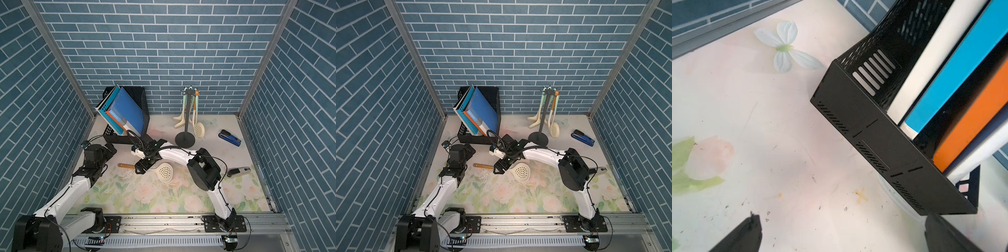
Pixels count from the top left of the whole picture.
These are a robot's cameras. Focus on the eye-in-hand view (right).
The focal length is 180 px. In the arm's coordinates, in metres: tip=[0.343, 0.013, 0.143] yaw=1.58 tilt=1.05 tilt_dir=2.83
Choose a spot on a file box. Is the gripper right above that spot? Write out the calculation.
File box: at (862, 125)
Where the gripper would land: (785, 220)
Offset right in the image ≈ 0.077 m
Offset up in the image ≈ 0.108 m
Image right, in the arm's axes = (cos(yaw), sin(yaw)) = (cos(1.58), sin(1.58)) = (-0.009, 1.000)
Image up, in the arm's axes = (-sin(yaw), cos(yaw)) = (-1.000, -0.009)
Move = offset right * image right + offset up * image up = 0.077 * (-0.009, 1.000) + 0.108 * (-1.000, -0.009) = (-0.109, 0.076) m
Target = tip + move = (0.343, 0.013) + (-0.109, 0.076) = (0.234, 0.089) m
Distance to move = sqrt((-0.109)^2 + 0.076^2) = 0.133 m
Lined up (within 0.02 m)? 0.133 >= 0.02, so no
